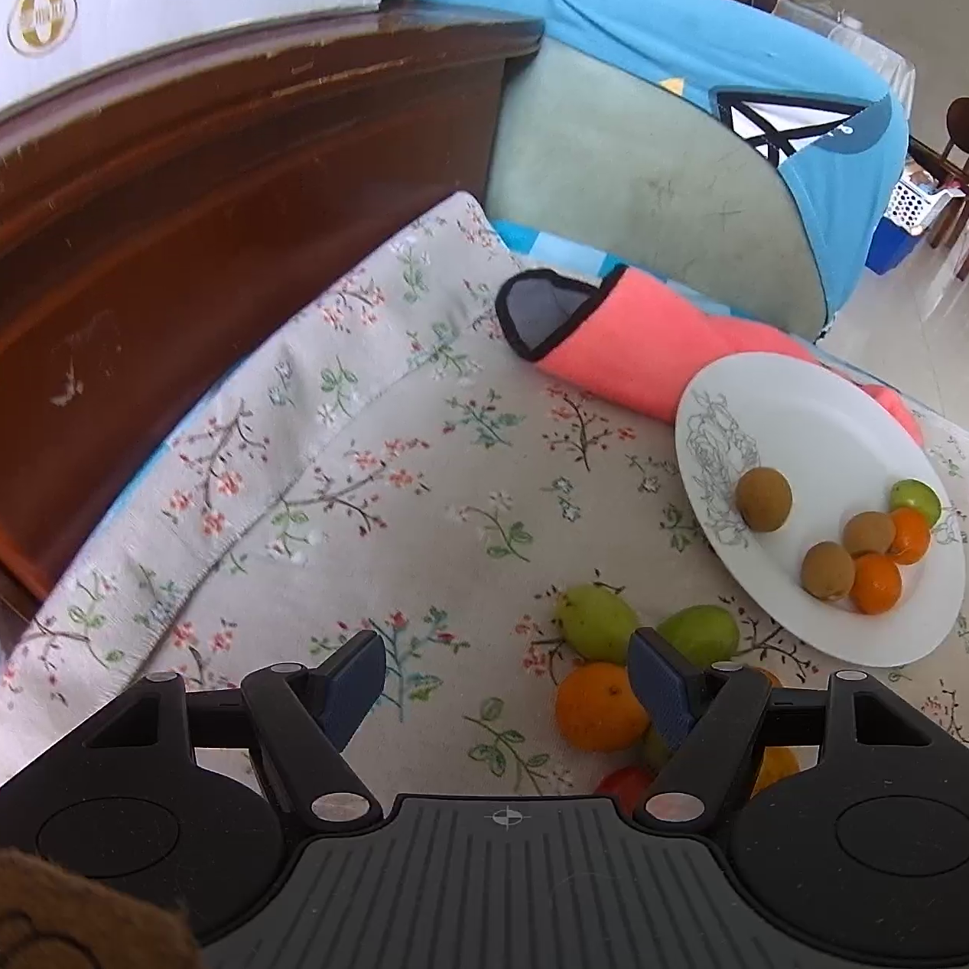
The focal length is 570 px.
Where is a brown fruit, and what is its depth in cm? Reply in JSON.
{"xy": [761, 494], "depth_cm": 25.0}
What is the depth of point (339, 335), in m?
0.276
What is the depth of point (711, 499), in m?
0.258
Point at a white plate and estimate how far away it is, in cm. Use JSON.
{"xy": [778, 411], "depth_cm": 31.3}
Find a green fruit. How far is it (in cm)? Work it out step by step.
Location: (599, 622)
Edge pixels: (583, 657), (607, 588)
Span in the image = sqrt((607 - 583)**2 + (657 - 588)**2) = 73 px
Actual span ~ 2.7 cm
Distance from the camera = focal length * actual span / span in the image = 570 * 2.7 / 73 = 21.1 cm
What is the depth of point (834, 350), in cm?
105.3
